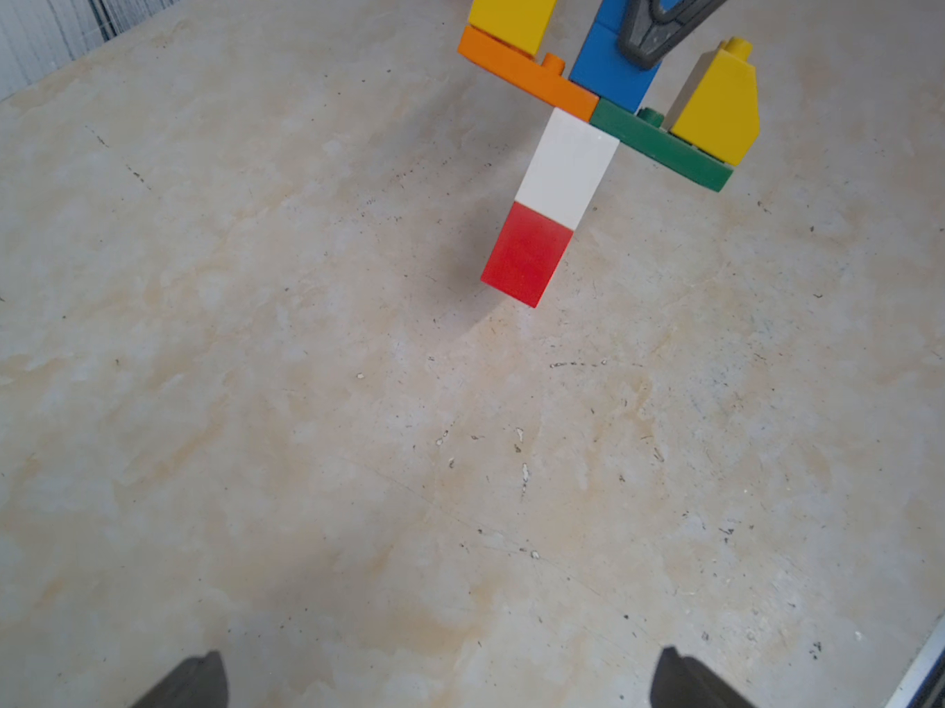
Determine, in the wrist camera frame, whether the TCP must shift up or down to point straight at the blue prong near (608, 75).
In the picture, up.

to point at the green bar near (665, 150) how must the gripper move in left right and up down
Move 96 mm to the right and 87 mm up.

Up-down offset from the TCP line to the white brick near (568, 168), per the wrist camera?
I'd say 80 mm up.

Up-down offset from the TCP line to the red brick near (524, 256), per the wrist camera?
I'd say 41 mm up.

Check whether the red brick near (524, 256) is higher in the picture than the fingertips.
Yes.

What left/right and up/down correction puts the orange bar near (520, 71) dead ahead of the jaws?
Move 38 mm to the right and 112 mm up.

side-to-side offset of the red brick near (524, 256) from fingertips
For the red brick near (524, 256): 54 mm to the right.

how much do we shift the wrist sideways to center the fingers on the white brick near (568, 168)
I'd say 68 mm to the right.

